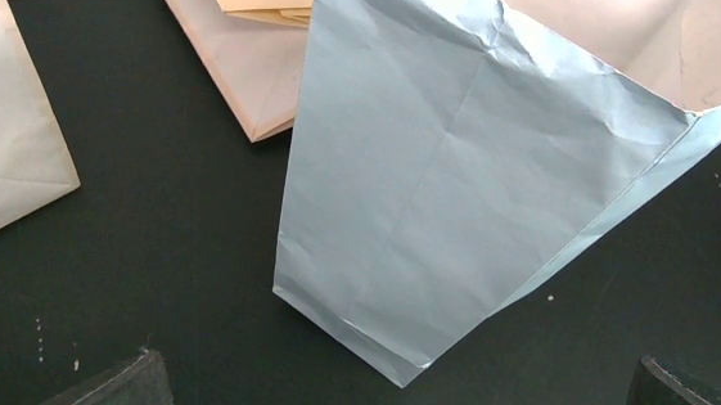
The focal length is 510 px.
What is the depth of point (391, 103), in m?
0.17
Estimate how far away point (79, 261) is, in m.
0.34
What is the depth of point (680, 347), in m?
0.40
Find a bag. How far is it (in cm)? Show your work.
Position in the image: (471, 145)
Edge pixels: (300, 103), (696, 161)
Span in the image = √((696 - 300)² + (161 - 103)²) = 400 px
Real span ≈ 13.5 cm
Distance from the camera = focal length · real span / span in the image = 510 · 13.5 / 400 = 17.2 cm
